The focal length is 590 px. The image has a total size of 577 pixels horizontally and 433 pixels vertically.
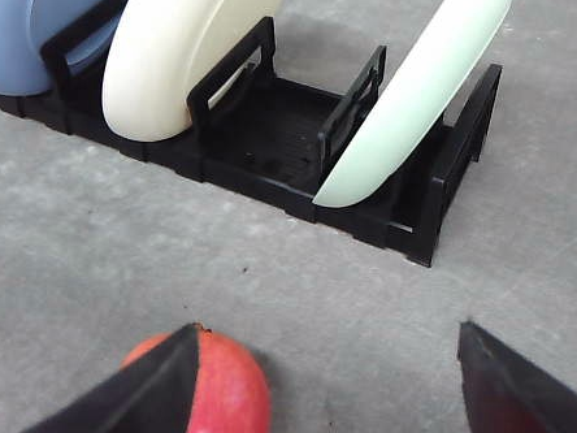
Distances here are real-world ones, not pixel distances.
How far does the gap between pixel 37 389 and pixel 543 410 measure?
0.315 meters

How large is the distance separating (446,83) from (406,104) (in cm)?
2.1

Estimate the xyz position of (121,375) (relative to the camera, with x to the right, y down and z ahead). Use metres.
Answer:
(-0.028, 0.027, 0.103)

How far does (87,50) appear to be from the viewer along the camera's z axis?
18.54 inches

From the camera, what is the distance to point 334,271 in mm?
373

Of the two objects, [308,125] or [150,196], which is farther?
[308,125]

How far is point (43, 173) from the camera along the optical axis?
447mm

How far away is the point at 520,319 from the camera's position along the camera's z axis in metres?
0.342

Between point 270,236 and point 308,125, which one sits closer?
point 270,236

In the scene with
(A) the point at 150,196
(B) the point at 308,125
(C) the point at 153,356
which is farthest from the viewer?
(B) the point at 308,125

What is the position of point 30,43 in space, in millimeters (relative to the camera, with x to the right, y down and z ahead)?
(-172, -116, 405)

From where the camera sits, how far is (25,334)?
36.2 cm

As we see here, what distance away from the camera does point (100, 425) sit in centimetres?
8.6

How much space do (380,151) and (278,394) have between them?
14.6 centimetres

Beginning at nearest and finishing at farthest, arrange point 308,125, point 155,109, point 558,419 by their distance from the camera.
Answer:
point 558,419, point 155,109, point 308,125

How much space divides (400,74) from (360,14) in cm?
33.2

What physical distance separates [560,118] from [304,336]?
10.63 inches

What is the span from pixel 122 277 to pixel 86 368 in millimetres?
61

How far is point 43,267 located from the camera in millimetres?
393

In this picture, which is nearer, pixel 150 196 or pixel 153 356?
pixel 153 356

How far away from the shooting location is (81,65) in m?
0.472

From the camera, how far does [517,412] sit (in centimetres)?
9.2

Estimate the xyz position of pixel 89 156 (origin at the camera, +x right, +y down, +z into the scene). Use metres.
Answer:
(-0.150, -0.045, 0.457)
